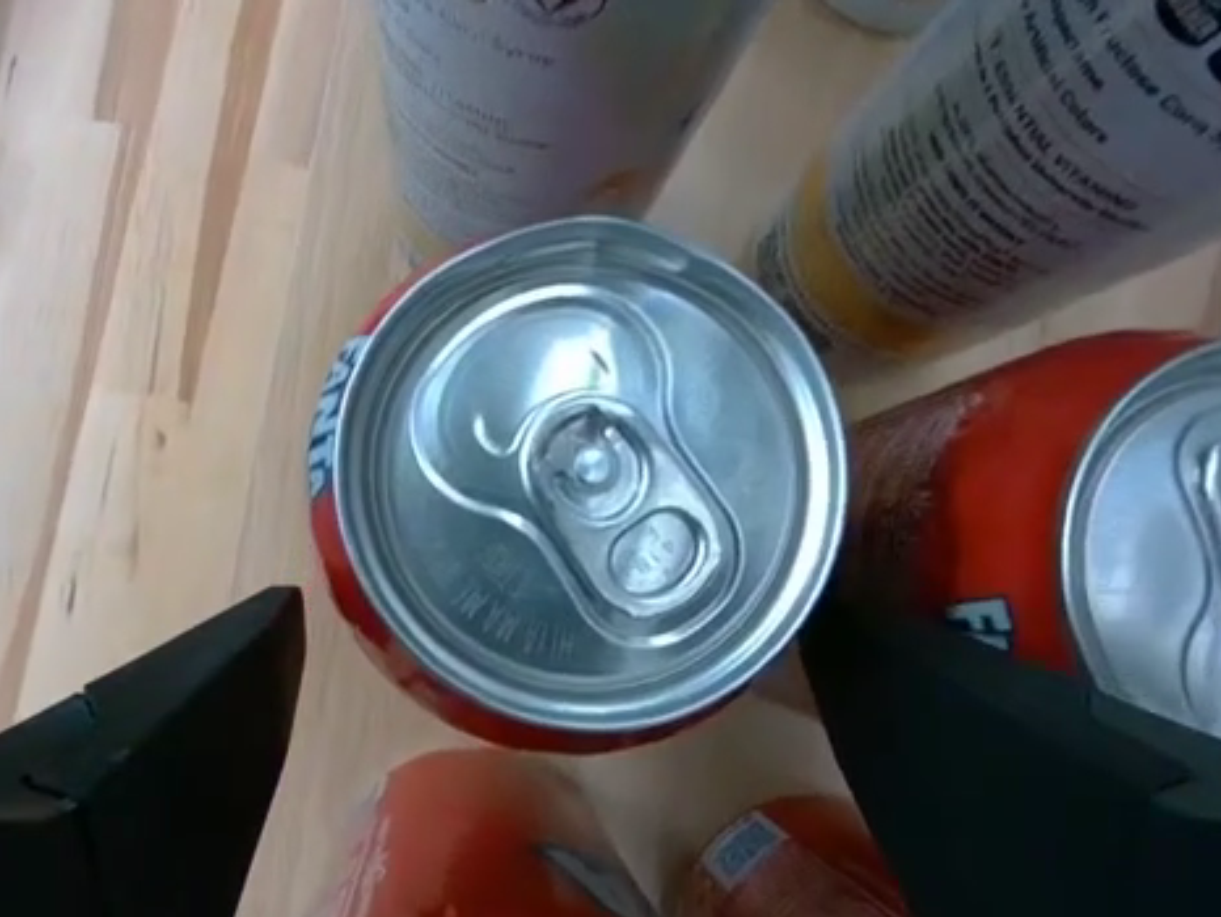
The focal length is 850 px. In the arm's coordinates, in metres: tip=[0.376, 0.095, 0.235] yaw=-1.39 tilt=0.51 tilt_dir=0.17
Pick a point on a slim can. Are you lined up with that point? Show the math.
Slim can: pixel (1088, 488)
Spot straight below the gripper: (563, 626)
Offset right in the image ≈ 0.058 m
Offset up in the image ≈ 0.016 m
Image right, in the arm's axes = (cos(yaw), sin(yaw)) = (cos(-1.39), sin(-1.39)) = (0.180, -0.984)
Image up, in the arm's axes = (-sin(yaw), cos(yaw)) = (0.984, 0.180)
Move = offset right × image right + offset up × image up = 0.058 × (0.180, -0.984) + 0.016 × (0.984, 0.180) = (0.026, -0.054) m
Goal = tip + move = (0.376, 0.095) + (0.026, -0.054) = (0.402, 0.041) m
Distance to move = √(0.026² + (-0.054)²) = 0.060 m
Lined up (within 0.02 m)? 0.060 ≥ 0.02, so no
